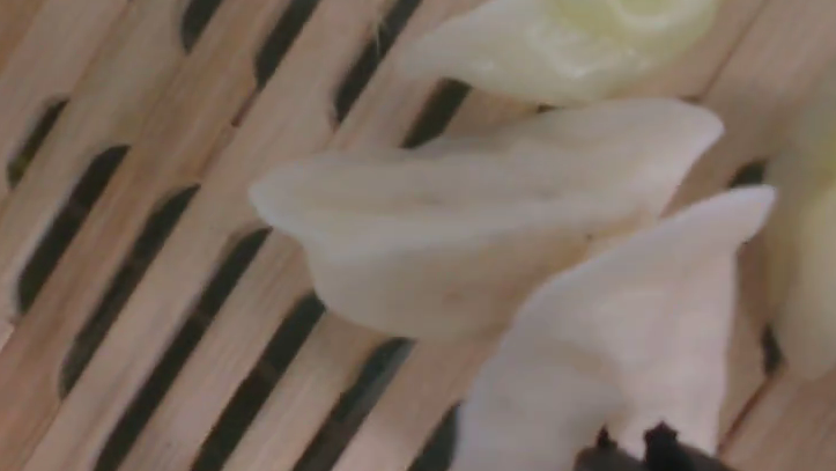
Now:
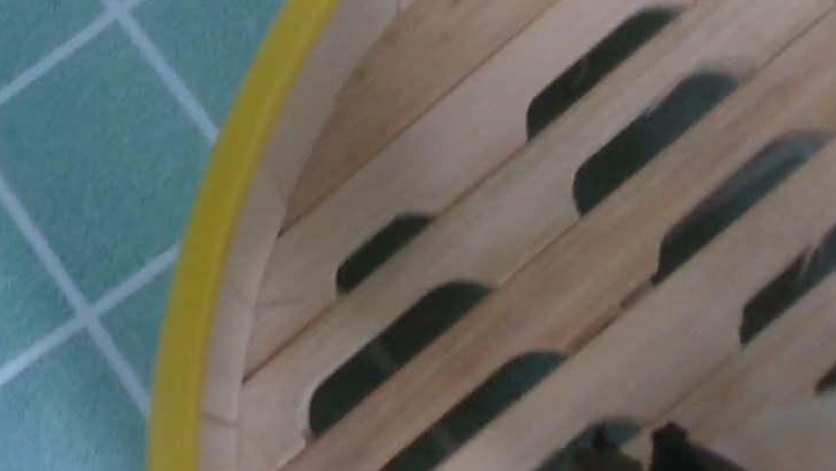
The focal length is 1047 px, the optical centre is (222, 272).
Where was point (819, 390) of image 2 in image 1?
[409, 144]
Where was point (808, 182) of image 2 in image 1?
out of view
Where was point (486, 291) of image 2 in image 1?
[124, 148]
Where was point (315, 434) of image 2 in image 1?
[21, 316]
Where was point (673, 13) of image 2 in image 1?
out of view
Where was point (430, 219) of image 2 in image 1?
[67, 100]
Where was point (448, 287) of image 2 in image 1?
[94, 155]
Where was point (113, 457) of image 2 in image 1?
out of view
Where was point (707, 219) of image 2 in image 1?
[288, 24]
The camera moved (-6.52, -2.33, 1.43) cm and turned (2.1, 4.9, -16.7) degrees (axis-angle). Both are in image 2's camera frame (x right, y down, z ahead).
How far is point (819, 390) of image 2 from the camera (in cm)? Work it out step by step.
Match in image 1: (409, 144)
Lens distortion: small
With the camera's turn undone = (409, 144) rotated by (-2.1, -4.9, 16.7) degrees = (341, 229)
Disparity in x = 341 − 819 = -478 px
Pixels from centre = 341 − 222 = 119 px
Depth = (focal length × move right − pixels from centre × move ahead) ÷ disparity = (1047 × (-6.52) − 119 × 1.43) ÷ (-478) = (-6826.44 − 170.17) ÷ (-478) = -6996.61 ÷ (-478) = 14.6 cm
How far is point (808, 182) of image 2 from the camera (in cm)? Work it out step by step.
Match in image 1: out of view, so can't triangulate
Depth ≈ 15.3 cm
